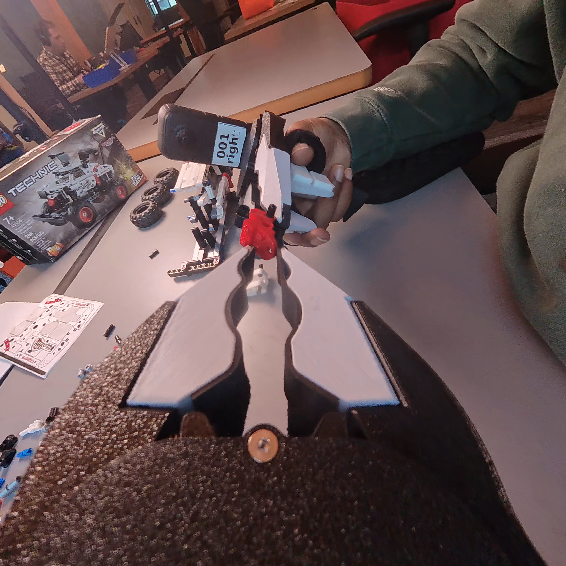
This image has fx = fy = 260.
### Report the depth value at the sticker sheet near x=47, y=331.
34.6 centimeters

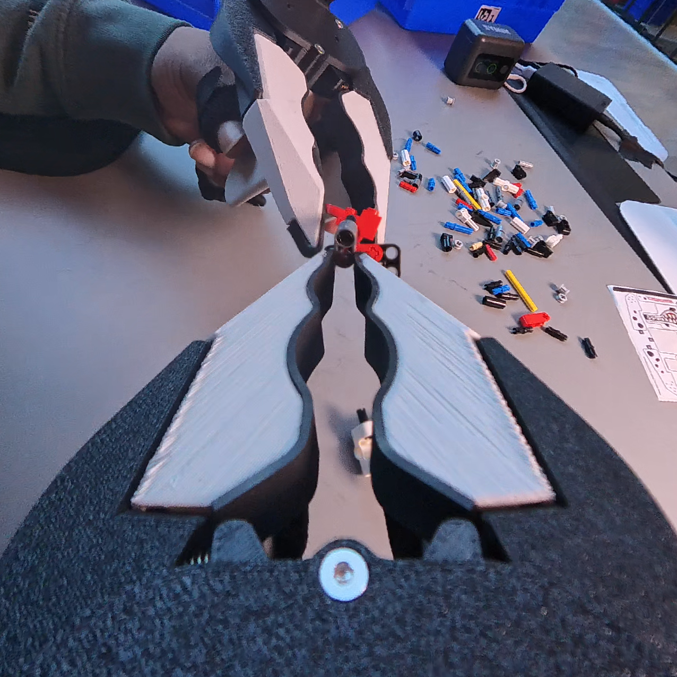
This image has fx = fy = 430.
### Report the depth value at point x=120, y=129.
29.3 centimeters

